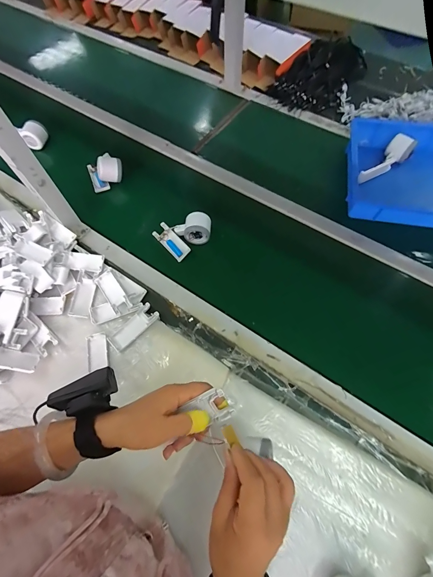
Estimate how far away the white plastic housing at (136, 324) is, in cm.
56.7
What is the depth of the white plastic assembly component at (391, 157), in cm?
73.2
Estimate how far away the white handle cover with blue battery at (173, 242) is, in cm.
65.9
